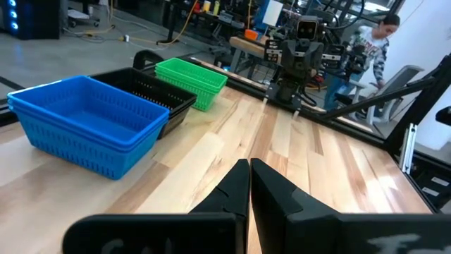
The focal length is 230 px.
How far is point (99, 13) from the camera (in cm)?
418.3
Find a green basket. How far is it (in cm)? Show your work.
Pixel: (201, 84)
Edge pixels: (155, 71), (217, 94)
Apparent span = sqrt((217 - 155)^2 + (94 - 71)^2) = 66 px
Physical span ≈ 14.8 cm
Distance from the camera = focal length * physical span / apparent span = 230 * 14.8 / 66 = 51.6 cm
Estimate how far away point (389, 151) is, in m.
0.71
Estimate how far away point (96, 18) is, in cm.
394.7
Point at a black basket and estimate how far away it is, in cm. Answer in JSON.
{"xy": [127, 78], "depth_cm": 45.0}
